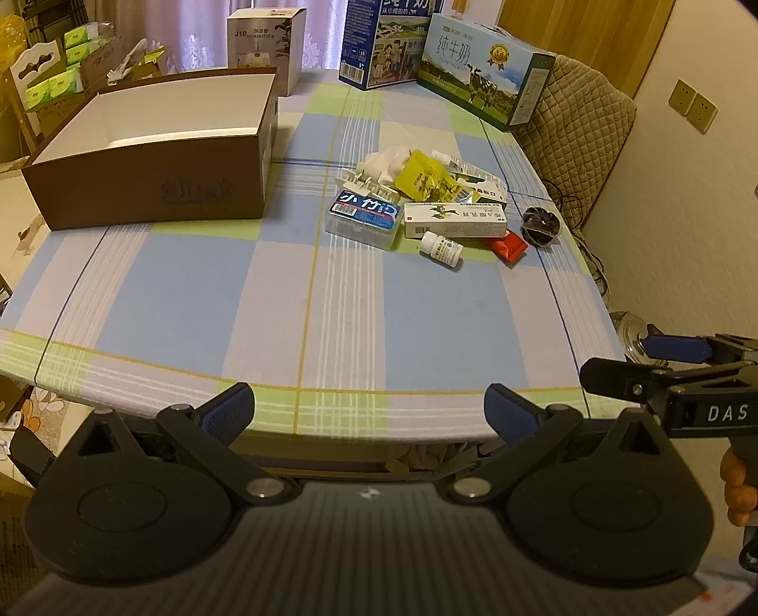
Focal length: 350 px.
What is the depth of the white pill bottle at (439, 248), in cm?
38.2
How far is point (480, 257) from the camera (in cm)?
41.2
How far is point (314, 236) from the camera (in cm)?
39.1
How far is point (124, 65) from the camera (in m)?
0.800
